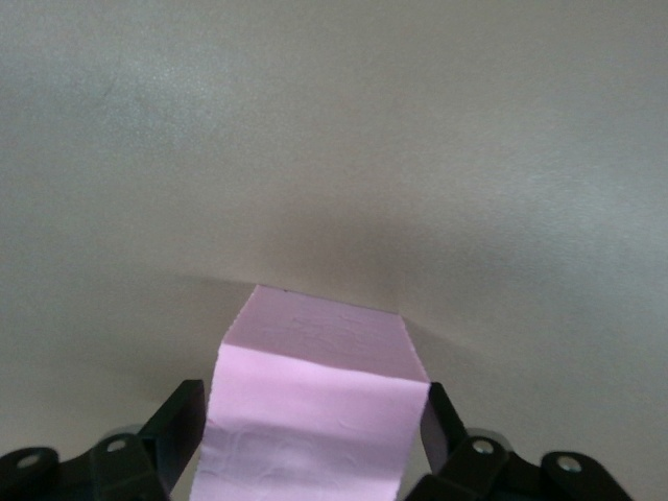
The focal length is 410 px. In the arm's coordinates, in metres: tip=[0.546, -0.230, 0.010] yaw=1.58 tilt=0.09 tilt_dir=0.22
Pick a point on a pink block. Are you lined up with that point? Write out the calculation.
Pink block: pixel (313, 419)
Where the gripper would land: (311, 407)
Error right in the picture ≈ 0.003 m
Error up in the picture ≈ 0.022 m (measured in the arm's xy plane; from this camera angle, the point appears below the landing spot)
Picture right, in the arm's axes = (cos(yaw), sin(yaw)) = (cos(1.58), sin(1.58)) = (-0.009, 1.000)
Picture up, in the arm's axes = (-sin(yaw), cos(yaw)) = (-1.000, -0.009)
Move = error right · picture right + error up · picture up = 0.003 · (-0.009, 1.000) + 0.022 · (-1.000, -0.009) = (-0.022, 0.003) m
Target = tip + move = (0.546, -0.230) + (-0.022, 0.003) = (0.524, -0.227) m
Length of the move = √((-0.022)² + 0.003²) = 0.022 m
Lined up (within 0.02 m)? 0.022 ≥ 0.02, so no
